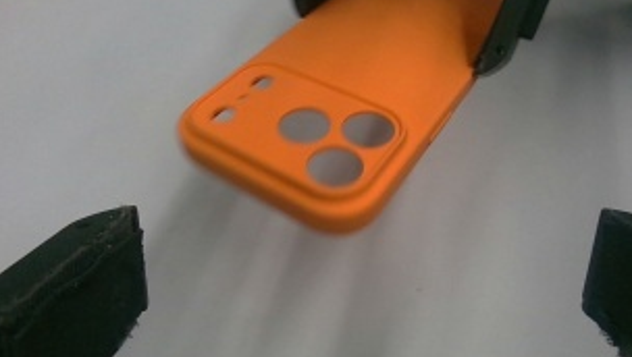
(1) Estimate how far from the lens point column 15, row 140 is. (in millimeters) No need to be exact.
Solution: Close to 269 mm.
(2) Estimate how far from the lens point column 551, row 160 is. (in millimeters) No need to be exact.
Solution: Close to 254 mm.
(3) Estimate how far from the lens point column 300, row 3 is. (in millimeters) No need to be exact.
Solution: Close to 197 mm.
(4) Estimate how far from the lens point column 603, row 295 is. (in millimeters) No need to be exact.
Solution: Close to 81 mm.
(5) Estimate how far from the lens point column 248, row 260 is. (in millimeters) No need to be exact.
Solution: Close to 220 mm.
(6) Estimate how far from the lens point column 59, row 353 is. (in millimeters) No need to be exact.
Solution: Close to 63 mm.
